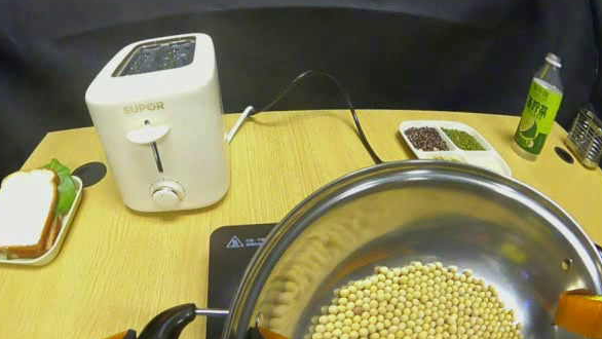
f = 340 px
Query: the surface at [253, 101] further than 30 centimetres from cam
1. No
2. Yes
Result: 2.
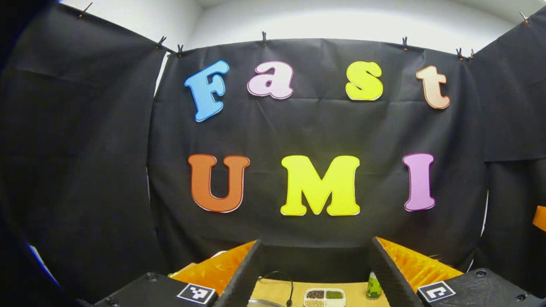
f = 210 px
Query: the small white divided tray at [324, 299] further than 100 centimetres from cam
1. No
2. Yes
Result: 1.
